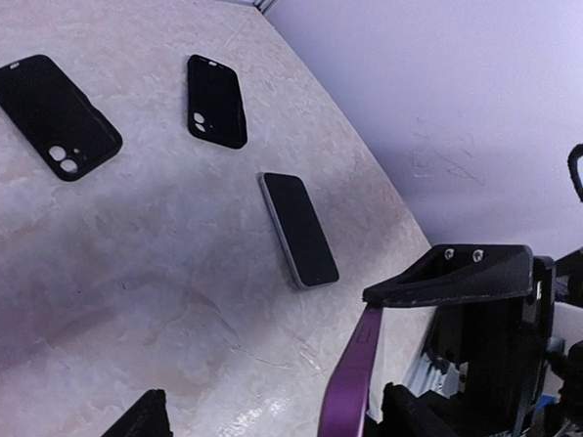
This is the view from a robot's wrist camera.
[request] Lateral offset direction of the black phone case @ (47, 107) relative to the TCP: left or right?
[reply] Left.
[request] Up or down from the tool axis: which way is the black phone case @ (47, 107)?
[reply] Up.
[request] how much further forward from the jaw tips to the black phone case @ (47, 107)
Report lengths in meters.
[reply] 0.225 meters.
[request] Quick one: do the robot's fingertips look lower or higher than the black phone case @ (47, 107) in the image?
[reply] Lower.
